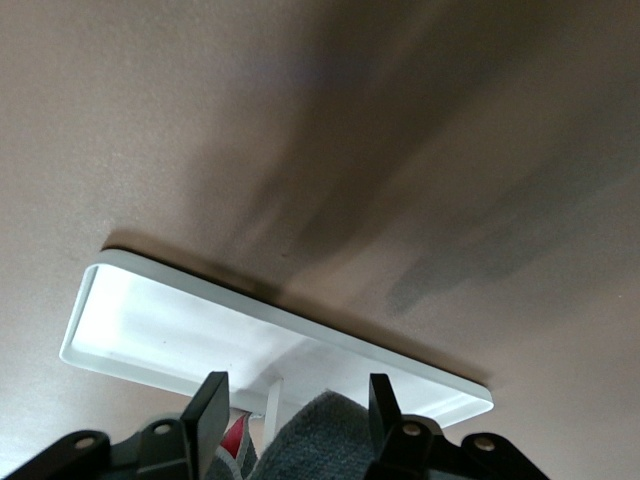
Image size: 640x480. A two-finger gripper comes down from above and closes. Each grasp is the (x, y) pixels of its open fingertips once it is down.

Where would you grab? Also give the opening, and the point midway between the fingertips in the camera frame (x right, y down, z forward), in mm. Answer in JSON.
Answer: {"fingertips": [[294, 374], [332, 307]], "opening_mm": 74, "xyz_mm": [-6, 54, 205]}

